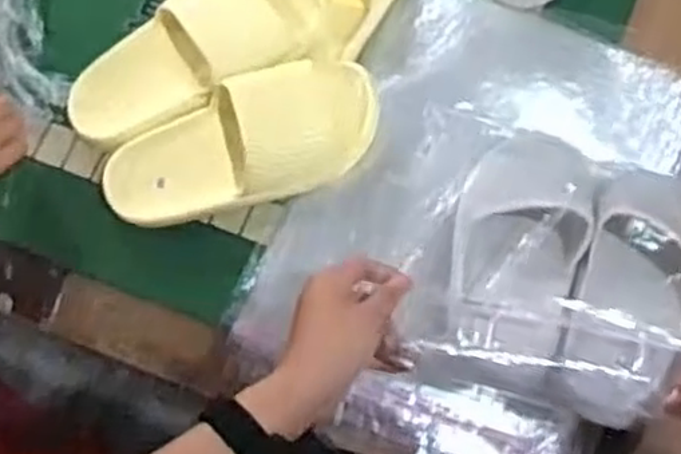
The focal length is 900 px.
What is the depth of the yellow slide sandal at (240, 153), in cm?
79.3
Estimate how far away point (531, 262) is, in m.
0.669
